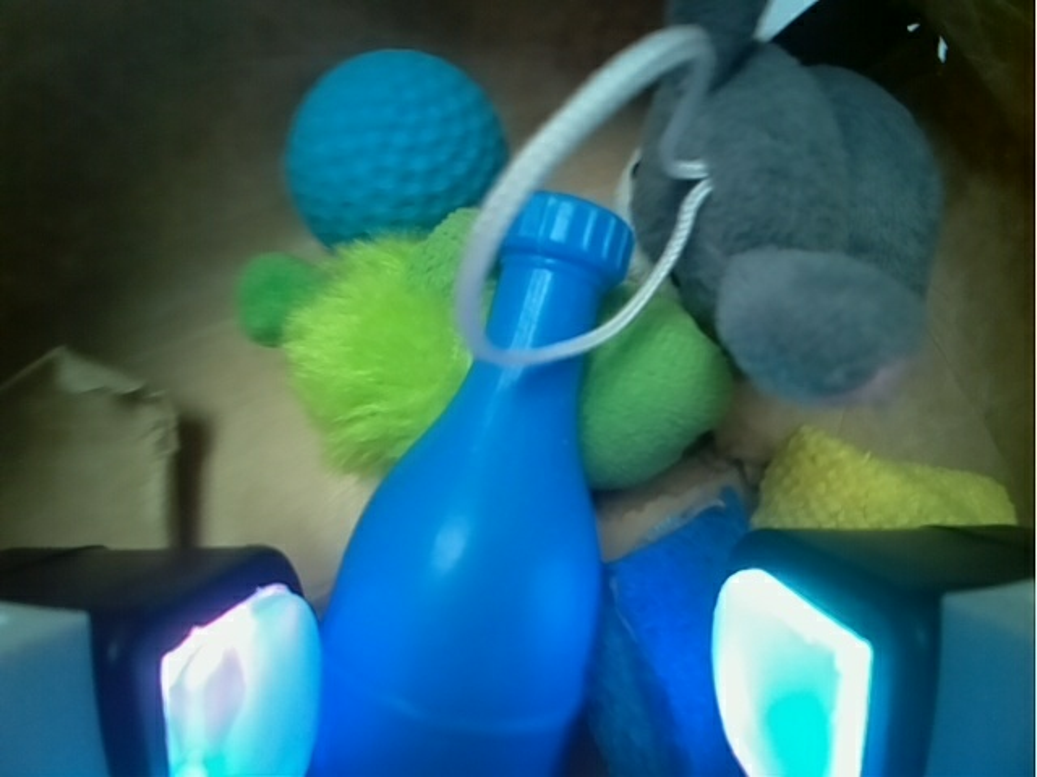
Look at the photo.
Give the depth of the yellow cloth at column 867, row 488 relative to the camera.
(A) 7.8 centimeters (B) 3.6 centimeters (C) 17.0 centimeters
(A)
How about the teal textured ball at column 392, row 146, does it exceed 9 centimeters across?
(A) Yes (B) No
(B)
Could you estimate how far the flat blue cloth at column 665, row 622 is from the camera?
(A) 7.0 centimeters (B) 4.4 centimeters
(A)
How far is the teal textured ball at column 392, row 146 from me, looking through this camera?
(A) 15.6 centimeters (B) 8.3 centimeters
(B)
